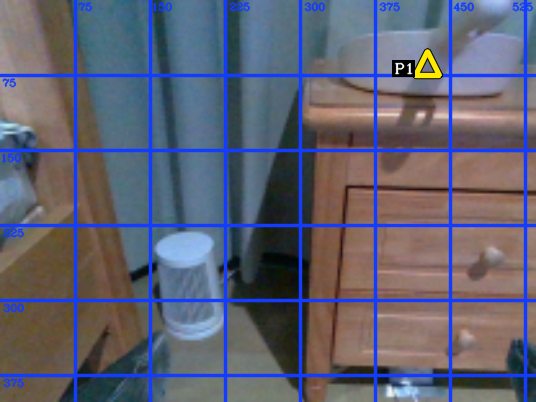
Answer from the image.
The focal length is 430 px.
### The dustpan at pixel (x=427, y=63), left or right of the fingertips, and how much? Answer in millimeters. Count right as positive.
131

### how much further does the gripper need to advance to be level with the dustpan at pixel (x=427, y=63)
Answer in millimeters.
422

